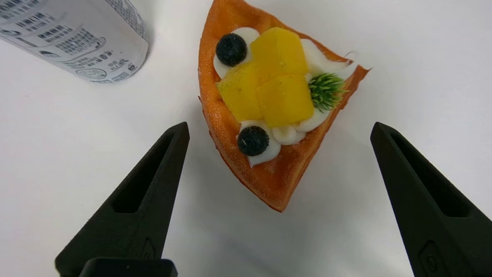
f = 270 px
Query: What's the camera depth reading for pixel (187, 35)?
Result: 18.4 cm
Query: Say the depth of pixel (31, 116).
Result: 17.8 cm
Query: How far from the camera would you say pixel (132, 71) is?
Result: 17.3 cm
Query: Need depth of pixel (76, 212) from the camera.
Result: 16.7 cm
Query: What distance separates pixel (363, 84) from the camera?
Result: 17.7 cm
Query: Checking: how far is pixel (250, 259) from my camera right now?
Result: 16.1 cm
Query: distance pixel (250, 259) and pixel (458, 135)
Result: 15.7 cm
